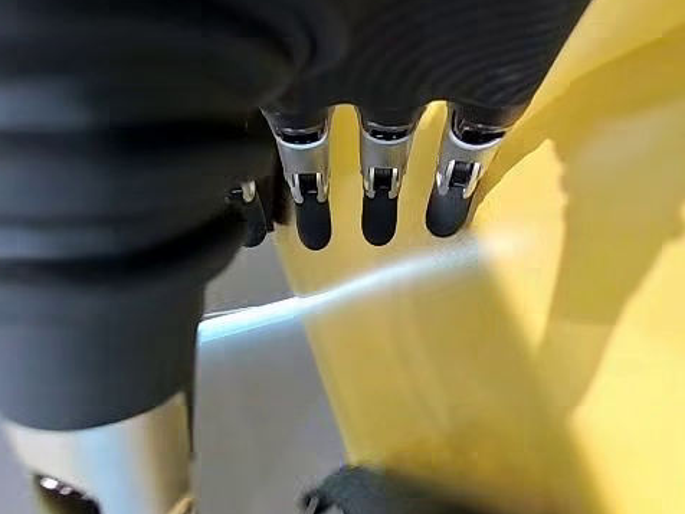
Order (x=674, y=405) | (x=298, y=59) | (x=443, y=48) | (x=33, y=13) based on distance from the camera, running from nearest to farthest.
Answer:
(x=33, y=13) < (x=298, y=59) < (x=443, y=48) < (x=674, y=405)

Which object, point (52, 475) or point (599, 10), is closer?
point (52, 475)

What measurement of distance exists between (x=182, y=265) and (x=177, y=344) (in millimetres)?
14

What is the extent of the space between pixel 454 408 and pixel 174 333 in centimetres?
19.9

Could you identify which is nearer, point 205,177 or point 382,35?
point 205,177

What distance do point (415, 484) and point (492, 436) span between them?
0.175 feet

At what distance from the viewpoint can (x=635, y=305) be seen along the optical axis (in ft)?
0.49

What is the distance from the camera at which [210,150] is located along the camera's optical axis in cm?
5.6

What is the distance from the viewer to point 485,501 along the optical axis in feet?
0.71

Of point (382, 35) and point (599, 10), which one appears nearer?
point (382, 35)

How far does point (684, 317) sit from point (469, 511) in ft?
0.42

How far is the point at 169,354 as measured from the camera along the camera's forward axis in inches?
2.58

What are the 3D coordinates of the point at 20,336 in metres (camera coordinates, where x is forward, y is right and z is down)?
(0.055, -0.038, 0.010)

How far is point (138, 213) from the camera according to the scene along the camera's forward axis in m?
0.05

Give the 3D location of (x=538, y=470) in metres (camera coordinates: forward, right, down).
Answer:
(0.189, 0.088, 0.095)

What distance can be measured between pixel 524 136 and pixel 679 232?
0.216ft

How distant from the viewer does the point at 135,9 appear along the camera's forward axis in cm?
4.3

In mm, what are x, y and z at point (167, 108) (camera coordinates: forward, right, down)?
(51, -18, -15)

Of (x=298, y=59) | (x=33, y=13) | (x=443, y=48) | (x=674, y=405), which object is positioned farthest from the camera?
(x=674, y=405)

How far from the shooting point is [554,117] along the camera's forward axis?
6.56 inches

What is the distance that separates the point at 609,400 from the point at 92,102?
181mm

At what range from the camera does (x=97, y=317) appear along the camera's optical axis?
0.06m

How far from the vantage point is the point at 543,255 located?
0.578ft
